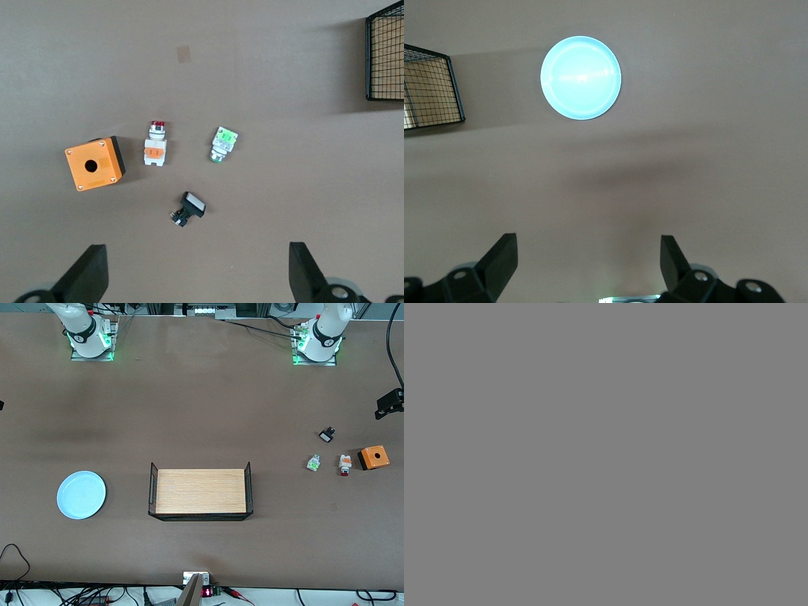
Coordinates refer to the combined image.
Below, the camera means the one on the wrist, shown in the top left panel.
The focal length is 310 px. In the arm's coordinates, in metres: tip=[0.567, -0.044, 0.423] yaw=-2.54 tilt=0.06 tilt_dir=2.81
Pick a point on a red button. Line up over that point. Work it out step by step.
Red button: pixel (156, 150)
Going straight down, the gripper lands at: (205, 135)
Error right in the image ~ -0.091 m
Error up in the image ~ -0.023 m
Image right, in the arm's axes = (cos(yaw), sin(yaw)) = (cos(-2.54), sin(-2.54)) = (-0.824, -0.566)
Image up, in the arm's axes = (-sin(yaw), cos(yaw)) = (0.566, -0.824)
Move = error right * image right + error up * image up = -0.091 * (-0.824, -0.566) + (-0.023) * (0.566, -0.824) = (0.062, 0.070) m
Target = tip + move = (0.567, -0.044) + (0.062, 0.070) = (0.629, 0.026) m
Length of the move = sqrt(0.062**2 + 0.070**2) = 0.094 m
Lined up to begin with (within 0.02 m)? 0.094 >= 0.02, so no
